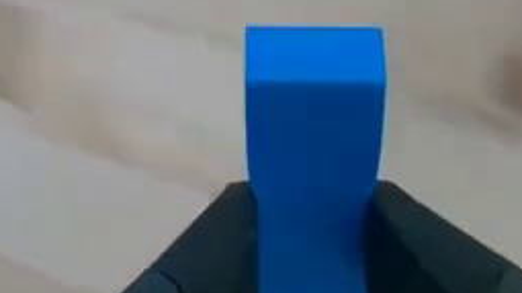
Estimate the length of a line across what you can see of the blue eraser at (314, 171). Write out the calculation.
True size ≈ 2.0 cm
Opposite edges: (248, 171), (377, 171)
Size in the image = 377 − 248 = 129 px
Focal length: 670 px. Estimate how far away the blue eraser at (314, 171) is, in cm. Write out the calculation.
Distance = focal length × true size / size in the image = 670 × 2.0 / 129 = 10.4 cm
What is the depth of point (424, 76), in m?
0.156
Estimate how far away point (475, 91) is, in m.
0.153
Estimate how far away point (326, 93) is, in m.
0.094
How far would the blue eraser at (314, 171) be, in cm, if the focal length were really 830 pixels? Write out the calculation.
Distance = focal length × true size / size in the image = 830 × 2.0 / 129 = 12.9 cm
